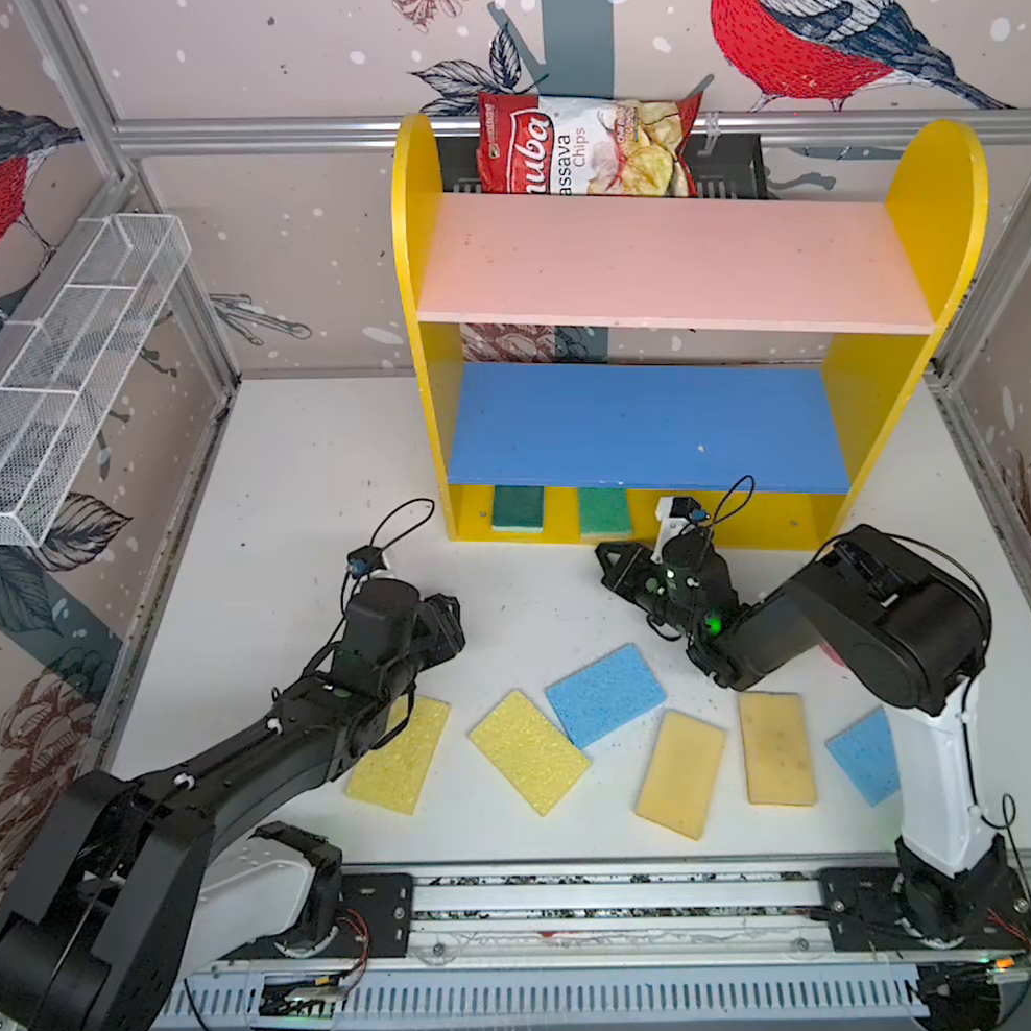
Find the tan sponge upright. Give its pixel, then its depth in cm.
(775, 757), 83.7 cm
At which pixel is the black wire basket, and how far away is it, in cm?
(719, 165), 92.8 cm
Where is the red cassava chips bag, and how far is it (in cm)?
(532, 144), 87.6 cm
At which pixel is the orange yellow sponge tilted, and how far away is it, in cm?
(677, 792), 81.6 cm
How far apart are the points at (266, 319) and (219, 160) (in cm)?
27.1
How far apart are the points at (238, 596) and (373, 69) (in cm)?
69.0
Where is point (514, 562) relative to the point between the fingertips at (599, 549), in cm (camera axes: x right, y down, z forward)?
-11.2, 1.9, 0.8
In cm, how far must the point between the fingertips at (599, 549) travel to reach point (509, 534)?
12.3
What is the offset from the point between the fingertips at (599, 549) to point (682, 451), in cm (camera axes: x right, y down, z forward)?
10.1, -13.0, -5.2
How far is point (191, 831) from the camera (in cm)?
43.7
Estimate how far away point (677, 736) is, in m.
0.856
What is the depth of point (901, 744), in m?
0.610
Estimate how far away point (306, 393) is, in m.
1.232
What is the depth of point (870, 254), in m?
0.778
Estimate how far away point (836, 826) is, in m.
0.810
